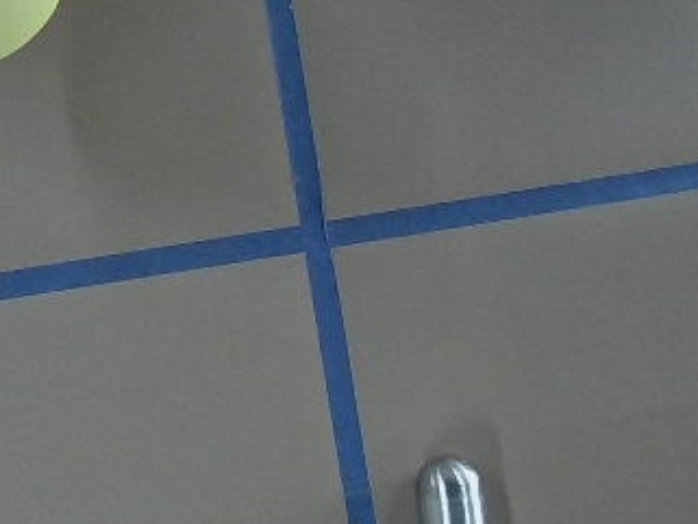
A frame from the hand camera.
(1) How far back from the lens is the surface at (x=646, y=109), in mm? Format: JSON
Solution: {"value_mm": 375}
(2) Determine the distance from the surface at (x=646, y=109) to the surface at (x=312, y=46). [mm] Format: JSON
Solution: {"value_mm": 124}
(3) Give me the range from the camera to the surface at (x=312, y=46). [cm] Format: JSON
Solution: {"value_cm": 36.5}
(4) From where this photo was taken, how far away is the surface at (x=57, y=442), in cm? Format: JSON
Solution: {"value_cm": 34.8}
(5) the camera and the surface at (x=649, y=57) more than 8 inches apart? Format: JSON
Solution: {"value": true}
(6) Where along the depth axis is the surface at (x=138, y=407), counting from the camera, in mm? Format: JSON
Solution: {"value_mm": 351}
